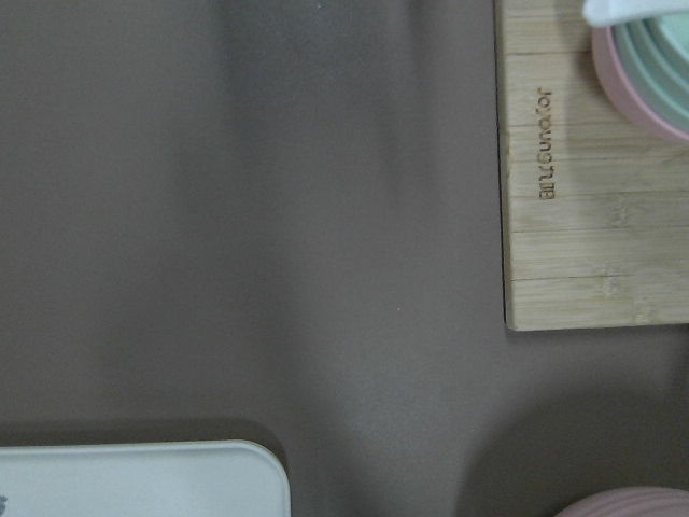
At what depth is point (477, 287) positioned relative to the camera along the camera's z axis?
0.327 meters

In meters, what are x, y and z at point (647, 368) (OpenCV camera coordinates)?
(0.201, 0.075, 0.331)

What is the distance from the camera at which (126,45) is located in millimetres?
317

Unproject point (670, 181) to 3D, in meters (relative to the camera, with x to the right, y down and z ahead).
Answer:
(0.207, -0.048, 0.317)

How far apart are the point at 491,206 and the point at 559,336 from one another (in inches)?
3.84

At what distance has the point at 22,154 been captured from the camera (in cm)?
32.0

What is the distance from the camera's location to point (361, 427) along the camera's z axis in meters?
0.331

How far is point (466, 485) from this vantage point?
0.334 metres

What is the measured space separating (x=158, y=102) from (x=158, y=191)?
5.6cm

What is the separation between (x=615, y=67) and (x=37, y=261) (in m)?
0.361

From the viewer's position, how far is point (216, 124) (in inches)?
12.60

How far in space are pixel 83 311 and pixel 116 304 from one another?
0.074 feet

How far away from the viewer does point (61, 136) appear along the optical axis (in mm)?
320

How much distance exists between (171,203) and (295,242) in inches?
3.31

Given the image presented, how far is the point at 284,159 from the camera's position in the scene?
322 mm

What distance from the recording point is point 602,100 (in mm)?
313

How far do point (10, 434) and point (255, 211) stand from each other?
22.1cm

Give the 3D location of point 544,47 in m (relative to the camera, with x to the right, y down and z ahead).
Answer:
(0.124, -0.131, 0.311)
